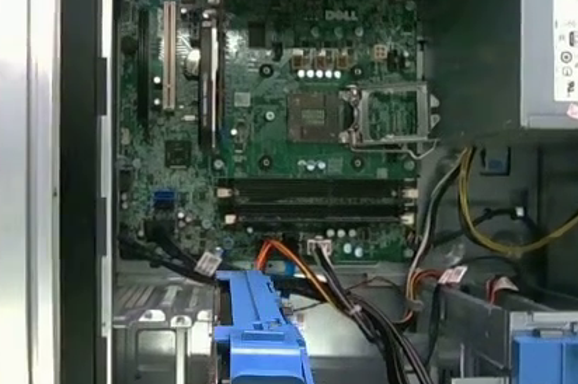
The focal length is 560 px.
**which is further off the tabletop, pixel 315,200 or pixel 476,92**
Pixel 476,92.

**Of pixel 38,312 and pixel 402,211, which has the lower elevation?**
Pixel 38,312.

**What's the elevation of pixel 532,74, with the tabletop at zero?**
15.6 cm.

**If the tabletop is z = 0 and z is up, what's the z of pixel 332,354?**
0.0 cm.

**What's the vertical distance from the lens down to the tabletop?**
47.1 cm.

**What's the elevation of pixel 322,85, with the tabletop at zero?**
1.7 cm.

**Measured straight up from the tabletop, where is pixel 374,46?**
2.8 cm.

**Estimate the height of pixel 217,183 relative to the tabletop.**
2.4 cm.

